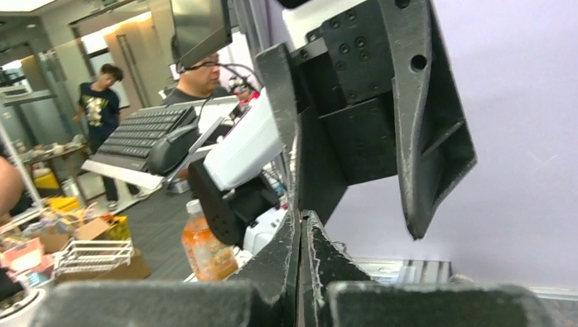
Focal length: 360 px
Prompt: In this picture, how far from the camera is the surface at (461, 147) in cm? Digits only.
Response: 19.1

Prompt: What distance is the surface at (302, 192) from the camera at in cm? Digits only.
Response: 18.3

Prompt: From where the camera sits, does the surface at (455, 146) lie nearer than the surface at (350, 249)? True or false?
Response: true

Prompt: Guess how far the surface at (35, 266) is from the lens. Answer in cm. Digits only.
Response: 229.8

